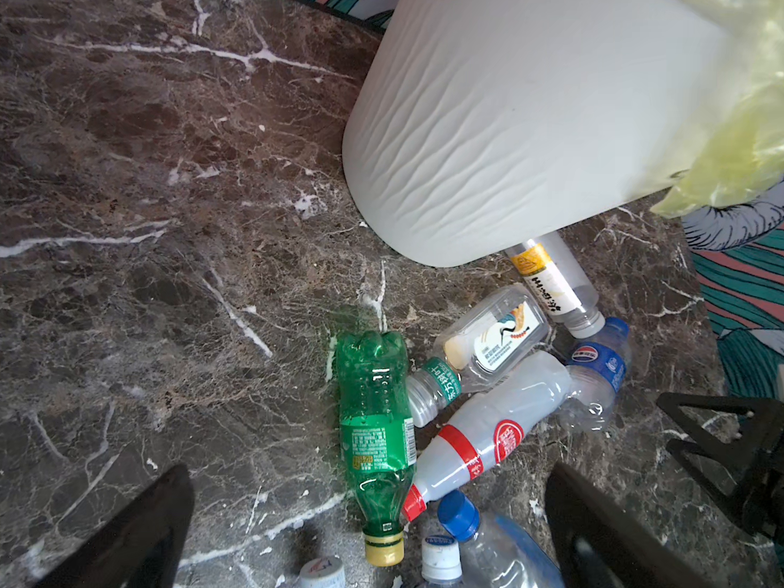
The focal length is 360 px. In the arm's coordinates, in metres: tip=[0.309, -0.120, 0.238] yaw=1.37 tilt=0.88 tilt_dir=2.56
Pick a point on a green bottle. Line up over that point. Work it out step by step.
Green bottle: pixel (378, 439)
Where the gripper would land: (247, 435)
Error right in the picture ≈ 0.087 m
Error up in the picture ≈ -0.001 m
Picture right, in the arm's axes = (cos(yaw), sin(yaw)) = (cos(1.37), sin(1.37)) = (0.199, 0.980)
Picture up, in the arm's axes = (-sin(yaw), cos(yaw)) = (-0.980, 0.199)
Move = error right × picture right + error up × picture up = 0.087 × (0.199, 0.980) + (-0.001) × (-0.980, 0.199) = (0.018, 0.085) m
Target = tip + move = (0.309, -0.120) + (0.018, 0.085) = (0.327, -0.035) m
Distance to move = √(0.018² + 0.085²) = 0.087 m
Lined up already (within 0.02 m)? 0.087 ≥ 0.02, so no
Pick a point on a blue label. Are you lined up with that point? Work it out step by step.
Blue label: pixel (591, 354)
Where the gripper would land: (247, 435)
Error right in the picture ≈ 0.363 m
Error up in the picture ≈ 0.073 m
Picture right, in the arm's axes = (cos(yaw), sin(yaw)) = (cos(1.37), sin(1.37)) = (0.199, 0.980)
Picture up, in the arm's axes = (-sin(yaw), cos(yaw)) = (-0.980, 0.199)
Move = error right × picture right + error up × picture up = 0.363 × (0.199, 0.980) + 0.073 × (-0.980, 0.199) = (0.001, 0.370) m
Target = tip + move = (0.309, -0.120) + (0.001, 0.370) = (0.310, 0.250) m
Distance to move = √(0.001² + 0.370²) = 0.370 m
Lined up (within 0.02 m)? 0.370 ≥ 0.02, so no
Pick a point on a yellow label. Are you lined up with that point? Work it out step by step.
Yellow label: pixel (531, 260)
Where the gripper would land: (247, 435)
Error right in the picture ≈ 0.295 m
Error up in the picture ≈ 0.171 m
Picture right, in the arm's axes = (cos(yaw), sin(yaw)) = (cos(1.37), sin(1.37)) = (0.199, 0.980)
Picture up, in the arm's axes = (-sin(yaw), cos(yaw)) = (-0.980, 0.199)
Move = error right × picture right + error up × picture up = 0.295 × (0.199, 0.980) + 0.171 × (-0.980, 0.199) = (-0.109, 0.323) m
Target = tip + move = (0.309, -0.120) + (-0.109, 0.323) = (0.200, 0.203) m
Distance to move = √((-0.109)² + 0.323²) = 0.341 m
Lined up (within 0.02 m)? 0.341 ≥ 0.02, so no
